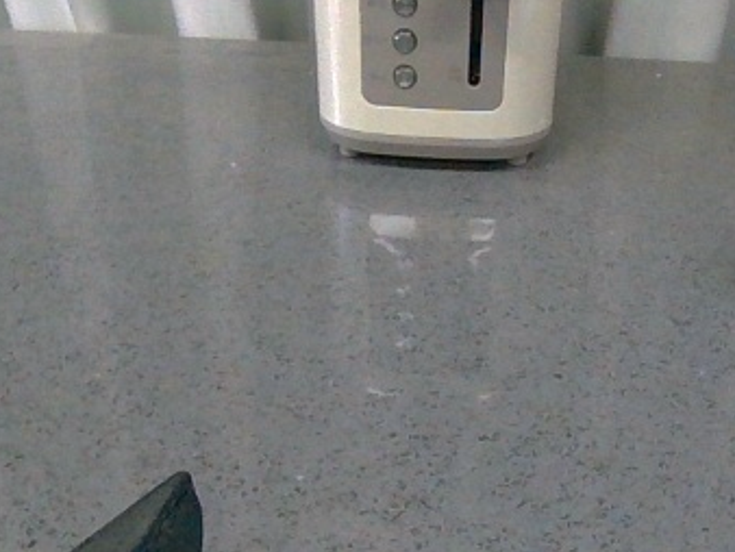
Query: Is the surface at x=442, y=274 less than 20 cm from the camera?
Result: no
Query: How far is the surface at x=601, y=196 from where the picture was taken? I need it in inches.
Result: Roughly 20.5 in from the viewpoint.
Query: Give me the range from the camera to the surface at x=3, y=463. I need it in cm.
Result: 32.8 cm, roughly.
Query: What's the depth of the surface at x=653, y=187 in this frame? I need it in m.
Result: 0.534 m or so.
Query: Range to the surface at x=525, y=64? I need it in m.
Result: I'd say 0.509 m.
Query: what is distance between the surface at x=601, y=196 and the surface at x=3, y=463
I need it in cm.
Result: The distance is about 35.6 cm.
